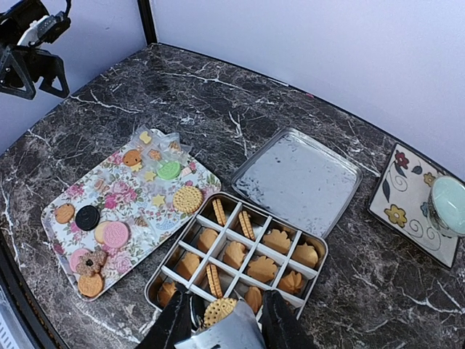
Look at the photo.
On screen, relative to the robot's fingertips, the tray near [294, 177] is higher.
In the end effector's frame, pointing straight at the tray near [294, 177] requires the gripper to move down.
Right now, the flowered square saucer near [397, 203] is 0.42 m from the gripper tips.
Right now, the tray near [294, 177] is 0.36 m from the gripper tips.
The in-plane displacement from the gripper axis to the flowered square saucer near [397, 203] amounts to 0.31 m to the right and 0.12 m down.
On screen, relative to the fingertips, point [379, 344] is lower.
